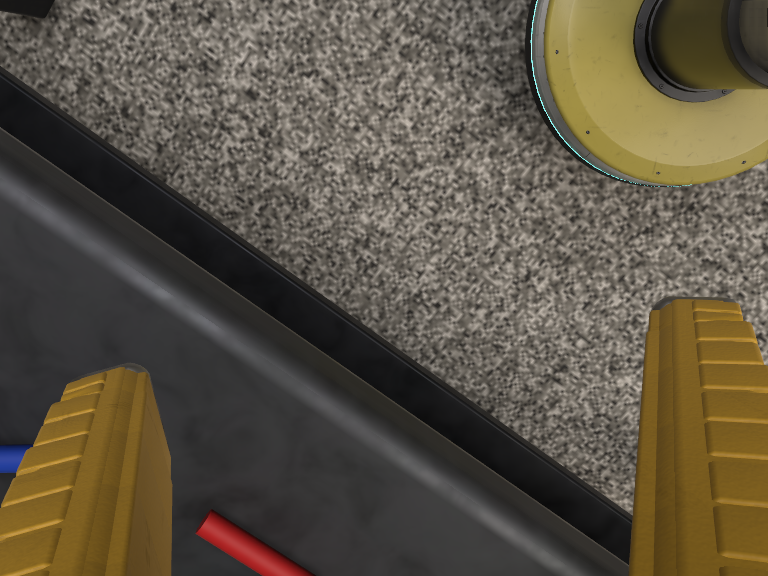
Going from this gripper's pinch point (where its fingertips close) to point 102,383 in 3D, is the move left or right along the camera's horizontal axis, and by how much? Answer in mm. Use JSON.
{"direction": "left", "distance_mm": 69}

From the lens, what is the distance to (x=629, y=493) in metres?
1.486

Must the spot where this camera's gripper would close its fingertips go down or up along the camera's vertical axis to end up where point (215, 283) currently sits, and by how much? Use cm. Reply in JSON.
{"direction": "up", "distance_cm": 2.7}

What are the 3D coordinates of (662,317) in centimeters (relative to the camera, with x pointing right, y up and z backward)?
(6.2, -0.7, -14.7)

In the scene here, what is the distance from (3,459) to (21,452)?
0.015 metres

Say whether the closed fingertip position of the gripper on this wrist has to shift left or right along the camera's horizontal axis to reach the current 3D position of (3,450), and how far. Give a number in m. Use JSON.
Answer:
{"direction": "left", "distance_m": 0.303}

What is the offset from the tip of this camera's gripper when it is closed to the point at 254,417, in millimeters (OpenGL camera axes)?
(-105, -78, -351)

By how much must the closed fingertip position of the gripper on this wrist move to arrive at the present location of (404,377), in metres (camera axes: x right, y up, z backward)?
(0.027, -0.110, -0.815)

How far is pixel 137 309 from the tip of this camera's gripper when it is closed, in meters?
0.380

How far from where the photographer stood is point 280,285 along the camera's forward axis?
0.948m

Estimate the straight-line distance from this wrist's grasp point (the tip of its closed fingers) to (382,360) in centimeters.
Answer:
81.3

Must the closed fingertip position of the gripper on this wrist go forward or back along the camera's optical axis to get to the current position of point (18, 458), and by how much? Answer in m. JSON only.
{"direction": "forward", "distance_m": 0.348}

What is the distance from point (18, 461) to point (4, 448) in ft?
0.060

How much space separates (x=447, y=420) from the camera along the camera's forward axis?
3.277 ft

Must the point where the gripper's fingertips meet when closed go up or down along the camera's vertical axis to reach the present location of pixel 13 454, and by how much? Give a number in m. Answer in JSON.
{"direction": "down", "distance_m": 0.107}

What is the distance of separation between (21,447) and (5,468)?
0.062ft

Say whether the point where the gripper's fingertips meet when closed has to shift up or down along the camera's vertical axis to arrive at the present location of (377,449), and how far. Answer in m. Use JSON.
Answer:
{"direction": "down", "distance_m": 0.104}

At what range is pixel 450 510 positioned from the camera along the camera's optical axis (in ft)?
1.754

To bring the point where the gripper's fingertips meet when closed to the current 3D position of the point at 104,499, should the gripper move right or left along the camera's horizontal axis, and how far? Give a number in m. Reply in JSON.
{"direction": "left", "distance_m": 0.049}

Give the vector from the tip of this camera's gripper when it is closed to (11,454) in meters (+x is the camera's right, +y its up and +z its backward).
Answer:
(-0.295, -0.107, -0.350)
